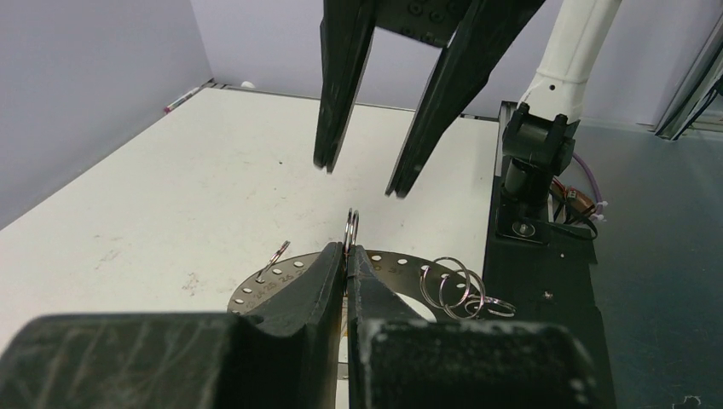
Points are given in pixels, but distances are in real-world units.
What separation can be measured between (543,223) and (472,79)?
1.485 feet

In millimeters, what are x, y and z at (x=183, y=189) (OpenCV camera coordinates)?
(-295, -33, 616)

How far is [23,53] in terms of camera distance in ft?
1.888

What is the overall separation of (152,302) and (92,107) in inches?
18.56

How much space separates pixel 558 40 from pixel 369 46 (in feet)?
1.277

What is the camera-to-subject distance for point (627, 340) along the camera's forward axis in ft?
1.296

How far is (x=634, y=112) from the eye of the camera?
27.92 inches

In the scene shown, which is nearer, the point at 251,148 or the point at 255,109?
the point at 251,148

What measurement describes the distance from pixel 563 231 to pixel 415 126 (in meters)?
0.455

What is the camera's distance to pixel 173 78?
2.856 ft

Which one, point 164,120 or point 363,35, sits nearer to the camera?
point 363,35

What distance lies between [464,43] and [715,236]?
1.960 feet

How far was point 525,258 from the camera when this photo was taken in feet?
1.574

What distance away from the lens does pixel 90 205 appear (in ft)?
1.952

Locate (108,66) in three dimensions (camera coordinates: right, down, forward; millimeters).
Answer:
(-488, -279, 710)

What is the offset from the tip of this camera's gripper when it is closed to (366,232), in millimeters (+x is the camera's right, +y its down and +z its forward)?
(15, 16, 381)

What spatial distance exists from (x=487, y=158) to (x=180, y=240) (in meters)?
0.521

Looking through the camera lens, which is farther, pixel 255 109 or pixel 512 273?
pixel 255 109

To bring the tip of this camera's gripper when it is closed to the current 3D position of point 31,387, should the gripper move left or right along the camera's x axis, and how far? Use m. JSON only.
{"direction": "left", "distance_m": 0.022}

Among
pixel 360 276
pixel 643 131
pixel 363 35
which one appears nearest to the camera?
pixel 360 276

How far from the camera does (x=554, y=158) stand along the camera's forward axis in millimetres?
464

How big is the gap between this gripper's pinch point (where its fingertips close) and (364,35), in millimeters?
81

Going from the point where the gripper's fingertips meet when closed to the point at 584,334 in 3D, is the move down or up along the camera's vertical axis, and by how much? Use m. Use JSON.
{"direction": "down", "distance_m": 0.120}

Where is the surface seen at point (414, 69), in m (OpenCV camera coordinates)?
(0.120, -0.303, 0.798)

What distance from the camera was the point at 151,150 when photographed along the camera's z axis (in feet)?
2.343

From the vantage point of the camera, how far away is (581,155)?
25.68 inches

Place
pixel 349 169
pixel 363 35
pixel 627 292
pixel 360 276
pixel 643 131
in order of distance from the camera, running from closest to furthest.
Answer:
pixel 360 276, pixel 363 35, pixel 627 292, pixel 349 169, pixel 643 131
